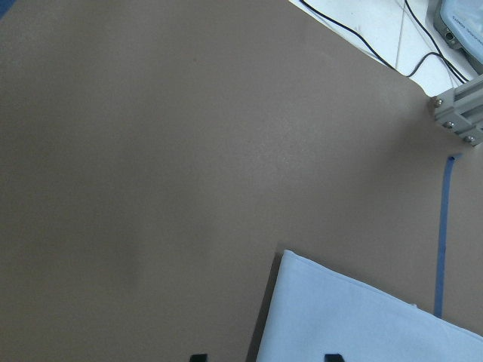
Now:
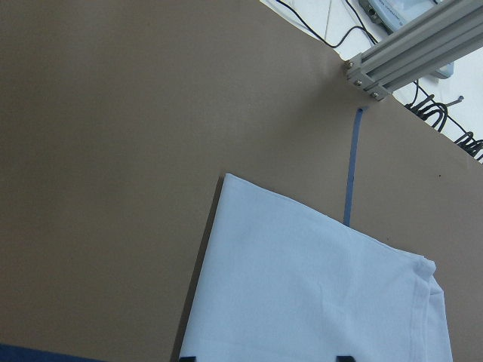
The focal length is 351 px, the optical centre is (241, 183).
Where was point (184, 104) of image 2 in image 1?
[234, 159]
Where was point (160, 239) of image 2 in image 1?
[195, 347]
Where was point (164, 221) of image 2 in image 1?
[201, 321]
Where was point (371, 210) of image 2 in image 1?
[469, 291]
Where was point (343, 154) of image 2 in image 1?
[431, 216]
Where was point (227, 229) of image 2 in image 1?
[284, 329]
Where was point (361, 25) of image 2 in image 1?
[437, 51]
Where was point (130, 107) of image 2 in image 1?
[166, 165]
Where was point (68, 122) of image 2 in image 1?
[84, 188]
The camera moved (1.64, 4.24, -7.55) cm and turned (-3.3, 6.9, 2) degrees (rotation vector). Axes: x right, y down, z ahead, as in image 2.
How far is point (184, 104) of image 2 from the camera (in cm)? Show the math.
Same point in image 1: (234, 159)
Lens distortion: small
Corrected for the turn = (234, 159) rotated by (3.3, -6.9, -2) degrees = (190, 139)
Parallax in y = 139 - 104 = 35 px
Pixels from centre = 139 - 183 = -44 px
Depth = (focal length * move down - pixels from centre * move ahead) / parallax = (351 * 4.24 - (-44) * (-7.55)) / 35 = (1488.24 - 332.2) / 35 = 1156.04 / 35 = 33.0 cm
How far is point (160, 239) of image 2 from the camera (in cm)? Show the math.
Same point in image 1: (195, 347)
Lens distortion: small
Corrected for the turn = (195, 347) rotated by (3.3, -6.9, -2) degrees = (158, 328)
Parallax in y = 328 - 239 = 89 px
Pixels from centre = 328 - 183 = 145 px
Depth = (focal length * move down - pixels from centre * move ahead) / parallax = (351 * 4.24 - 145 * (-7.55)) / 89 = (1488.24 - (-1094.75)) / 89 = 2582.99 / 89 = 29.0 cm
